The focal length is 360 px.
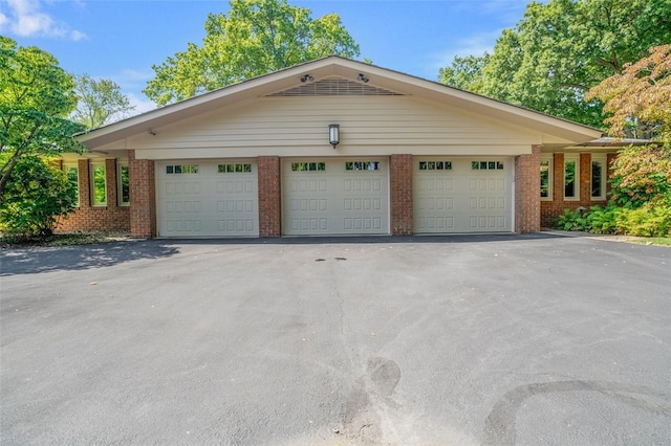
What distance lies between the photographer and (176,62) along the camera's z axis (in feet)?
83.4

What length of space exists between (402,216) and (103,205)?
10482 millimetres

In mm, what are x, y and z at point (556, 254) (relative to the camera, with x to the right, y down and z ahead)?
(4454, 645, 7168)

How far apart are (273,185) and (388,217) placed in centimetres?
349

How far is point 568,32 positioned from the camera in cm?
1605

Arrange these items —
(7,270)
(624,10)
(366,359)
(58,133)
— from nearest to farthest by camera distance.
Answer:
1. (366,359)
2. (7,270)
3. (58,133)
4. (624,10)

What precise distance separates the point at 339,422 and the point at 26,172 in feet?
38.9

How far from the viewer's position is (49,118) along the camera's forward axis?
8836 mm

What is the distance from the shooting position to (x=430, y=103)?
10203mm

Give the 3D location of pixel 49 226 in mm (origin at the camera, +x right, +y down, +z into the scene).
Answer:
(-8182, 105, 10172)

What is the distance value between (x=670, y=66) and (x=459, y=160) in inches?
200

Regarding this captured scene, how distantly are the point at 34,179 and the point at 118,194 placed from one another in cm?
276

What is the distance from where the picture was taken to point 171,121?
9938 millimetres

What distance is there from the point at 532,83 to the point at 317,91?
1261 centimetres

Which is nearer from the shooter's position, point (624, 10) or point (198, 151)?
point (198, 151)

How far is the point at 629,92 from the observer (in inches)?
344

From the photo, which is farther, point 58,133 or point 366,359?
point 58,133

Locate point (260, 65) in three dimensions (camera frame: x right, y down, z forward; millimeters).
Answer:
(-5010, -10545, 23734)

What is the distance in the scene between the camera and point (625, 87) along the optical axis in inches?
349

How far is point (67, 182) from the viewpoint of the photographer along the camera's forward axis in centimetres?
1062

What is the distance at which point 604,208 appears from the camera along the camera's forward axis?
11789mm

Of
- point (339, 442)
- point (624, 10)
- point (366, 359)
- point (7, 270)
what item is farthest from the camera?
point (624, 10)

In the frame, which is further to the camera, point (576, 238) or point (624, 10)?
point (624, 10)
